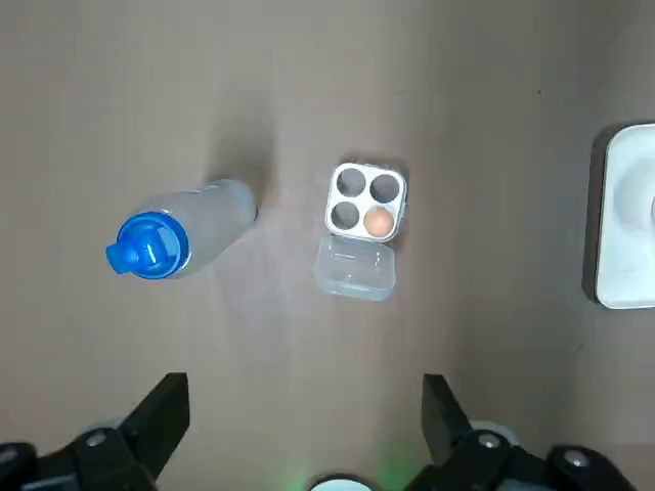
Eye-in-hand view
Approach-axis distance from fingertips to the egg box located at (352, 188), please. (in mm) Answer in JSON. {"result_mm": 426}
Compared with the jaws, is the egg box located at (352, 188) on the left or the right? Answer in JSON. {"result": "right"}
